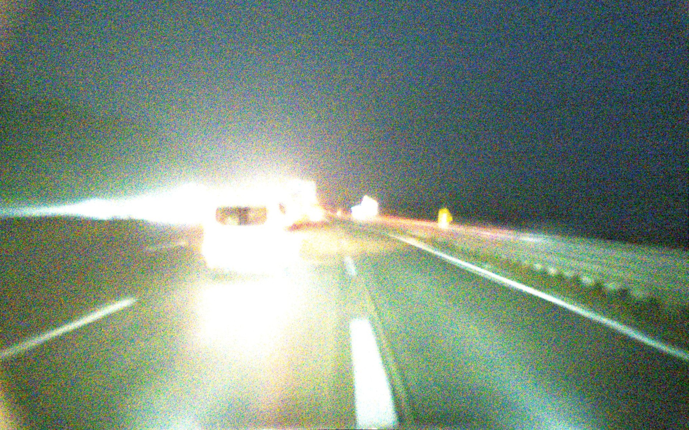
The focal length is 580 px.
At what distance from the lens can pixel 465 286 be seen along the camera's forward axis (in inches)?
498

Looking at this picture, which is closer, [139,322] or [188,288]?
[139,322]

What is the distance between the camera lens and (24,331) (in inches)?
287

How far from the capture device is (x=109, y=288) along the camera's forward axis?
37.1ft

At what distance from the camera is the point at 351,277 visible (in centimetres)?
1393

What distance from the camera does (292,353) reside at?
640 cm

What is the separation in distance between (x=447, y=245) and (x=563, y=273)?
10511 millimetres

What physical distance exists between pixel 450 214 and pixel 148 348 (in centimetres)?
2180

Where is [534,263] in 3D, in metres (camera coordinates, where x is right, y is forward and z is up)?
(4.95, 15.55, -1.33)

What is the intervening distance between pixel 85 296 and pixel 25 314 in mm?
1719

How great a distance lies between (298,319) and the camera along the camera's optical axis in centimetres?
826

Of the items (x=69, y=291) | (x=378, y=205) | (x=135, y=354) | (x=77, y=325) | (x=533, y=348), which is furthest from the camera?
(x=378, y=205)

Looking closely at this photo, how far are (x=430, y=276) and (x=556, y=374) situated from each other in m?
8.46

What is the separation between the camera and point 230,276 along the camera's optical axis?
11.1m

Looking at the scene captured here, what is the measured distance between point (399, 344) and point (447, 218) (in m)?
20.6

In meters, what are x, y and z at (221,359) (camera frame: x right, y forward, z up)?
(-1.35, 6.09, -1.49)

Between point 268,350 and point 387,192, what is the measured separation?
235ft

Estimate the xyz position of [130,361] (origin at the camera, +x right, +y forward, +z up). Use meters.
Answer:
(-2.26, 5.95, -1.47)

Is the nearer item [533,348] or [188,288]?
[533,348]

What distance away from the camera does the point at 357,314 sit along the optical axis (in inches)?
345

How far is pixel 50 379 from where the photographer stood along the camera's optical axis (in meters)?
5.30

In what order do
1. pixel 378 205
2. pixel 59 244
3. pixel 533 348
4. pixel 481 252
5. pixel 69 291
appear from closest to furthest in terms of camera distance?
1. pixel 533 348
2. pixel 69 291
3. pixel 481 252
4. pixel 59 244
5. pixel 378 205
